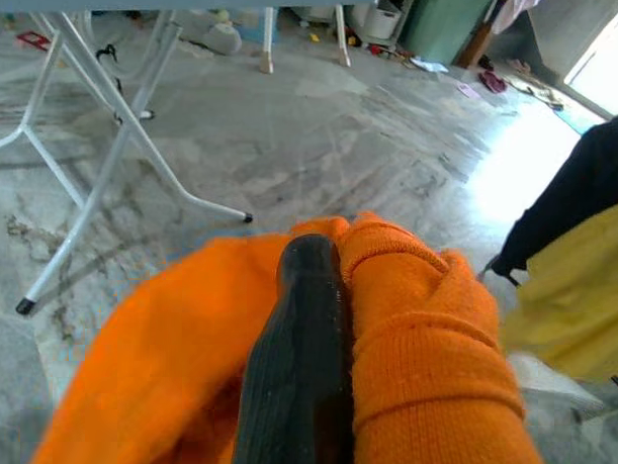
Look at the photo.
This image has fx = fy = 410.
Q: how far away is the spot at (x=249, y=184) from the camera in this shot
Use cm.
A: Approx. 135.3 centimetres
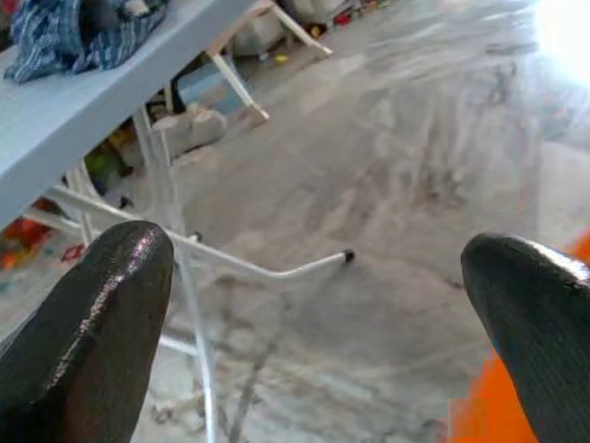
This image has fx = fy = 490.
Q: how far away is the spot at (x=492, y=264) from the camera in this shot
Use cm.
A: Approx. 9.4 centimetres
